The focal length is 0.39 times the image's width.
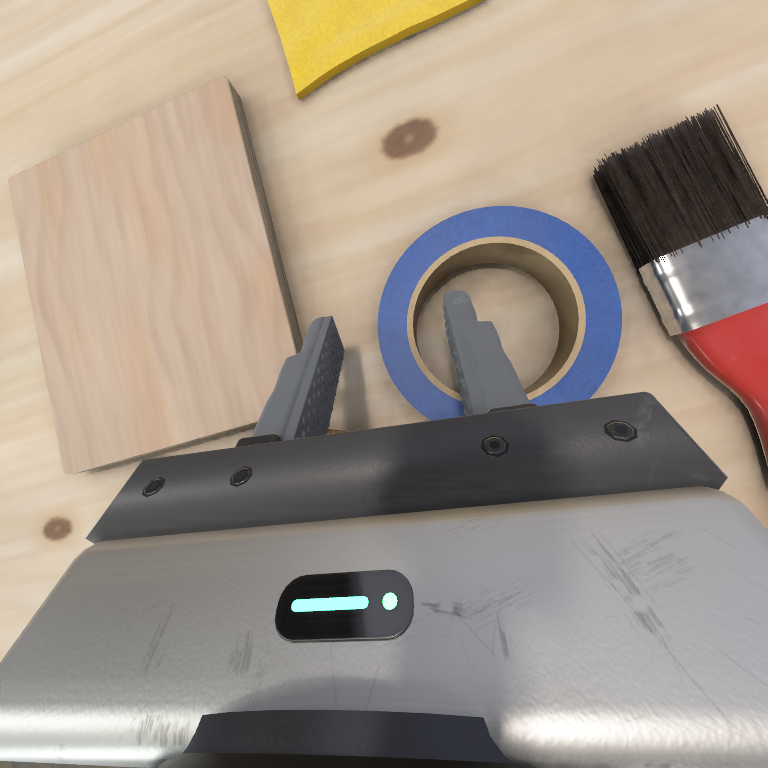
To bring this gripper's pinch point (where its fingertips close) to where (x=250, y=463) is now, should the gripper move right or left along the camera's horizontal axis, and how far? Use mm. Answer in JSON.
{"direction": "left", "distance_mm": 31}

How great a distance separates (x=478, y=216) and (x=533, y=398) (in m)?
0.092

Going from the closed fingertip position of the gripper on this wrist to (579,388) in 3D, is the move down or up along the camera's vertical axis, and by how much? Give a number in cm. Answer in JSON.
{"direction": "down", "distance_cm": 3.0}

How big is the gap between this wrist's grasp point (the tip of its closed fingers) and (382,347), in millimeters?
18

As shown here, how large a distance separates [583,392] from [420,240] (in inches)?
4.17

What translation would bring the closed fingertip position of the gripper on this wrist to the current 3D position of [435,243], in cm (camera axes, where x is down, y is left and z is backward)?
(-4.2, -2.3, -1.3)

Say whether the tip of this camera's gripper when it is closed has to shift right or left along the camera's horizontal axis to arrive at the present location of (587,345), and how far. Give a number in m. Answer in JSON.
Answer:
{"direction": "right", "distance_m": 0.090}

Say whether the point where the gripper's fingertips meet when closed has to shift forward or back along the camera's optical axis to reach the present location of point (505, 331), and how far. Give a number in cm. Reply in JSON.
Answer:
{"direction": "forward", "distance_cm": 3.0}

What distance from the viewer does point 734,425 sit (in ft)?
0.525

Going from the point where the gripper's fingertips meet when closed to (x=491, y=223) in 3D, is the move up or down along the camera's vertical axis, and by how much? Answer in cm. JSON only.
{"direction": "up", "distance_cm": 5.0}

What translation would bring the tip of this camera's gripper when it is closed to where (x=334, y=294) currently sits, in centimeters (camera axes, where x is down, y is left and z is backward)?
(-2.6, 3.3, -4.7)

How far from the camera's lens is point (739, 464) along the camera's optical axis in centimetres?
15.9

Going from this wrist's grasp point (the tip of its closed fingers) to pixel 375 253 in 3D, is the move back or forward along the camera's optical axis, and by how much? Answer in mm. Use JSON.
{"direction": "forward", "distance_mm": 43}

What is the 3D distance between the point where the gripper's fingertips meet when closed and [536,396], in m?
0.076

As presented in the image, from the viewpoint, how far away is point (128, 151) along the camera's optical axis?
208 millimetres

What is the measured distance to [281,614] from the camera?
0.044m

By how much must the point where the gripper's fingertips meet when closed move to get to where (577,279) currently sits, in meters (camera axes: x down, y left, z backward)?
(-0.021, -0.086, -0.001)

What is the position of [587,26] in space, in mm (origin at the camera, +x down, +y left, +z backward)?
(-193, -110, -177)

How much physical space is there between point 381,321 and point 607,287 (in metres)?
0.105

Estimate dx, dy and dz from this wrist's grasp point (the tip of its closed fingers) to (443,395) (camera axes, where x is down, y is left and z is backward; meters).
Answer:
(0.033, -0.026, -0.010)
